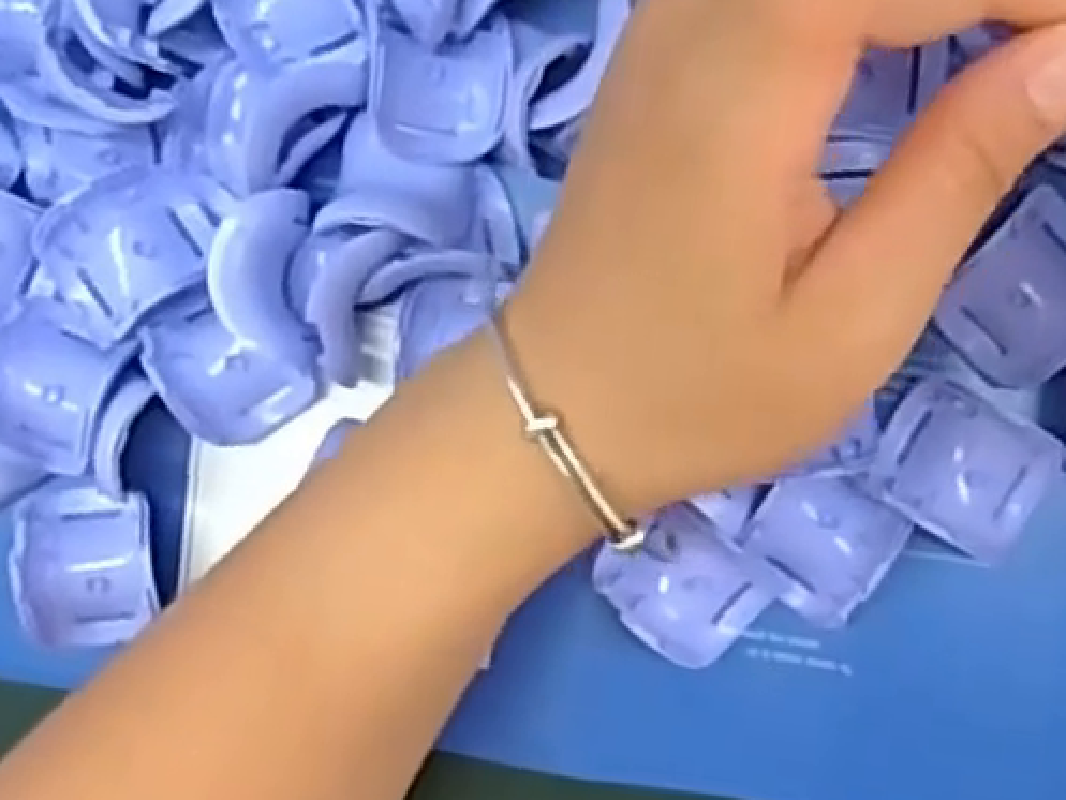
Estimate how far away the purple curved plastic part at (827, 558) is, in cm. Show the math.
Endpoints: (763, 496), (881, 584)
True span ~ 3.3 cm
Span in the image = sqrt((881 - 763)**2 + (584 - 496)**2) = 147 px
Focal length ~ 1380 px
Distance from the camera = focal length * true span / span in the image = 1380 * 3.3 / 147 = 31.0 cm
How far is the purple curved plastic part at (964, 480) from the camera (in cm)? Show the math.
Endpoints: (886, 422), (1033, 513)
True span ~ 3.8 cm
Span in the image = sqrt((1033 - 886)**2 + (513 - 422)**2) = 173 px
Distance from the camera = focal length * true span / span in the image = 1380 * 3.8 / 173 = 30.3 cm
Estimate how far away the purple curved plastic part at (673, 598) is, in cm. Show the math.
Endpoints: (605, 550), (721, 658)
True span ~ 3.6 cm
Span in the image = sqrt((721 - 605)**2 + (658 - 550)**2) = 158 px
Distance from the camera = focal length * true span / span in the image = 1380 * 3.6 / 158 = 31.4 cm
